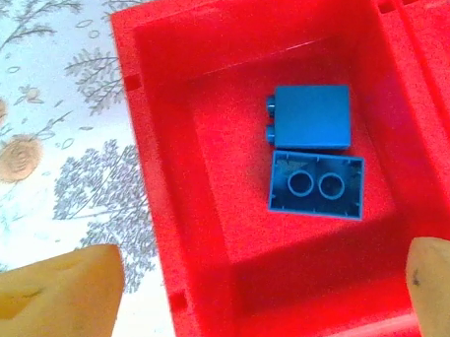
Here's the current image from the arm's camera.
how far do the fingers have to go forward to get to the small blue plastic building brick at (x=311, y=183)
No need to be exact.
10 cm
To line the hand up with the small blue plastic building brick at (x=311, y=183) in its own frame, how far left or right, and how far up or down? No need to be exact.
3 cm right, 5 cm down
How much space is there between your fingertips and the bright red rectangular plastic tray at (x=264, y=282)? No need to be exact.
13 cm
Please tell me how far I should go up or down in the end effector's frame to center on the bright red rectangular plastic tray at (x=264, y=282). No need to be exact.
10 cm down
